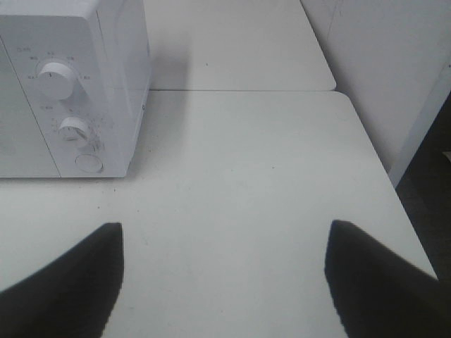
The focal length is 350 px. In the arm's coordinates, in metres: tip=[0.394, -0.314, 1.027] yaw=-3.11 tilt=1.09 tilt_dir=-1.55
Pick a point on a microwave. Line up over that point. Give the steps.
Microwave: pixel (75, 55)
Where the gripper would land: below the picture
Error right in the picture ≈ -0.152 m
Error up in the picture ≈ 0.275 m
Picture right, in the arm's axes = (cos(yaw), sin(yaw)) = (cos(-3.11), sin(-3.11)) = (-1.000, -0.032)
Picture up, in the arm's axes = (-sin(yaw), cos(yaw)) = (0.032, -1.000)
Move = error right · picture right + error up · picture up = -0.152 · (-1.000, -0.032) + 0.275 · (0.032, -1.000) = (0.161, -0.270) m
Target = tip + move = (0.394, -0.314) + (0.161, -0.270) = (0.555, -0.584) m
Length of the move = √(0.161² + (-0.270)²) = 0.314 m
Already lined up (within 0.02 m)? 0.314 ≥ 0.02, so no
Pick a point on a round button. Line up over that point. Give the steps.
Round button: pixel (57, 80)
Where the gripper would land: below the picture
Error right in the picture ≈ -0.172 m
Error up in the picture ≈ 0.257 m
Picture right, in the arm's axes = (cos(yaw), sin(yaw)) = (cos(-3.11), sin(-3.11)) = (-1.000, -0.032)
Picture up, in the arm's axes = (-sin(yaw), cos(yaw)) = (0.032, -1.000)
Move = error right · picture right + error up · picture up = -0.172 · (-1.000, -0.032) + 0.257 · (0.032, -1.000) = (0.180, -0.251) m
Target = tip + move = (0.394, -0.314) + (0.180, -0.251) = (0.574, -0.565) m
Length of the move = √(0.180² + (-0.251)²) = 0.309 m
Already lined up (within 0.02 m)? 0.309 ≥ 0.02, so no
